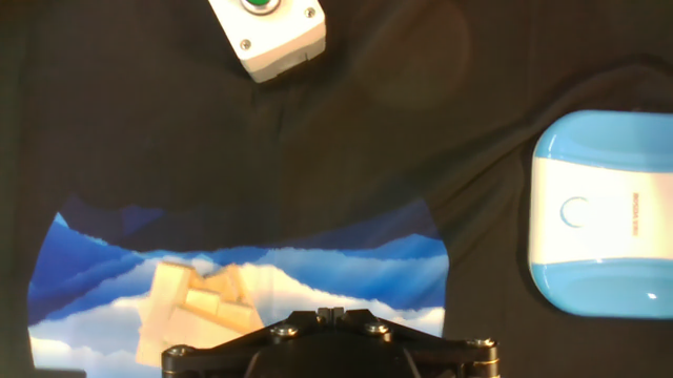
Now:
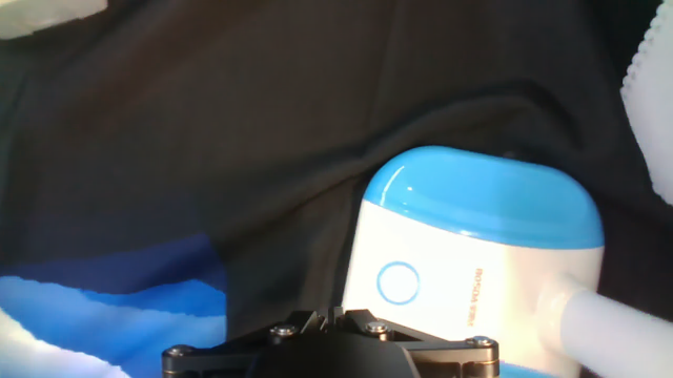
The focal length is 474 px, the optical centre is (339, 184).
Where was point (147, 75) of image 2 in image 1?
[363, 91]
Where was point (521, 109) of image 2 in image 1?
[642, 73]
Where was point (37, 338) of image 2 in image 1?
[313, 289]
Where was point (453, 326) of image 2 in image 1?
[623, 238]
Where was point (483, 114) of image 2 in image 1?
[614, 82]
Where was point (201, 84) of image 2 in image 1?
[401, 92]
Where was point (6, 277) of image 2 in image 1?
[286, 248]
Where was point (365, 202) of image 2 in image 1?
[536, 158]
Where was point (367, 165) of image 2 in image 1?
[533, 132]
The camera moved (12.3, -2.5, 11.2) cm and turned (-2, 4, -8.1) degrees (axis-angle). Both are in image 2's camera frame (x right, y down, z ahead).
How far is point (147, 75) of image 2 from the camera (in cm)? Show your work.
Match in image 1: (363, 91)
Lens distortion: small
Corrected for the turn = (363, 91) rotated by (2, -4, 8.1) degrees = (344, 76)
Shift in x = 344 - 147 = 197 px
Pixels from centre = 344 - 339 = 5 px
Depth = (focal length * move right - pixels from centre * move ahead) / shift = (474 * 12.3 - 5 * 11.2) / 197 = (5830.2 - 56) / 197 = 5774.2 / 197 = 29.3 cm
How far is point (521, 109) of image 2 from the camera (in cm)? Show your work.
Match in image 1: (642, 73)
Lens distortion: small
Corrected for the turn = (642, 73) rotated by (2, -4, 8.1) degrees = (612, 101)
Shift in x = 612 - 521 = 91 px
Pixels from centre = 612 - 339 = 273 px
Depth = (focal length * move right - pixels from centre * move ahead) / shift = (474 * 12.3 - 273 * 11.2) / 91 = (5830.2 - 3057.6) / 91 = 2772.6 / 91 = 30.5 cm
